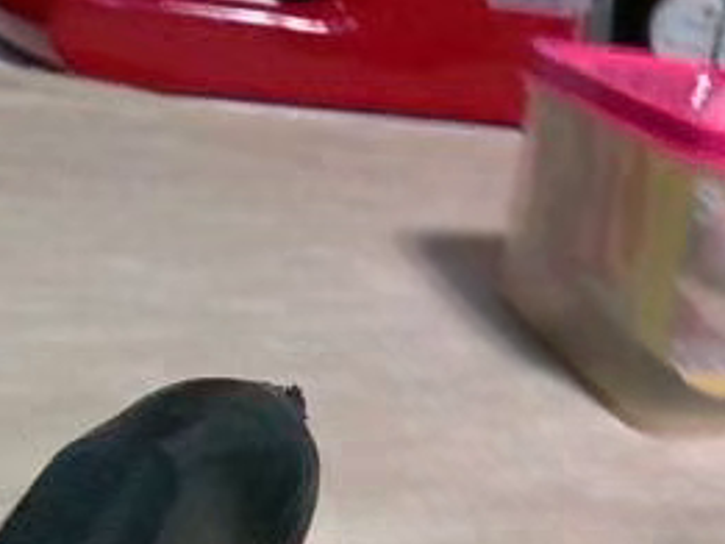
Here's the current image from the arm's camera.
What is the direct line distance between the container @ (x=704, y=226) and the spot at pixel (x=437, y=192)? -> 16.9 centimeters
Estimate how far from the lens the container @ (x=704, y=226) is. -> 21.5 centimeters
Camera distance of the spot at pixel (x=523, y=478)? -> 20.3 centimeters
The spot at pixel (x=262, y=517) to the spot at pixel (x=523, y=478), how far? -> 12.0 centimeters
please estimate depth for the spot at pixel (x=445, y=26) -> 47.4 centimeters
